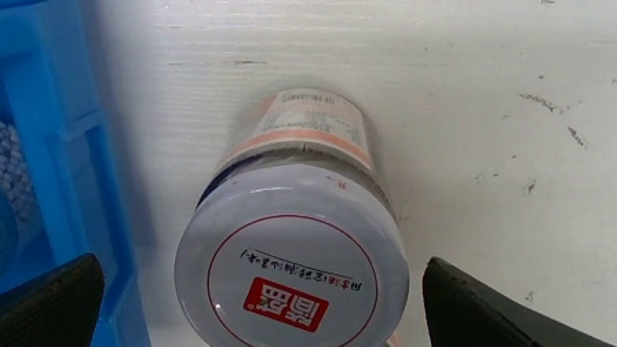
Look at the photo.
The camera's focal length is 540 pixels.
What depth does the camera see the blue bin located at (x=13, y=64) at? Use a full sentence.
From where the picture was taken, the blue bin located at (x=13, y=64) is about 0.156 metres away.
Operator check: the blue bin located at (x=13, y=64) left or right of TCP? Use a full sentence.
The blue bin located at (x=13, y=64) lies to the gripper's left.
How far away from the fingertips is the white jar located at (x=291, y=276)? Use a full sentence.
The white jar located at (x=291, y=276) is located 0.015 metres from the end effector's fingertips.
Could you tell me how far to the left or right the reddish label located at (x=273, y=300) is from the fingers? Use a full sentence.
The arm's lateral step to align the jaws with the reddish label located at (x=273, y=300) is 0.004 metres right.
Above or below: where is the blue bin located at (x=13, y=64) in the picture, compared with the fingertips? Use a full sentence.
In the picture, the blue bin located at (x=13, y=64) is above the fingertips.
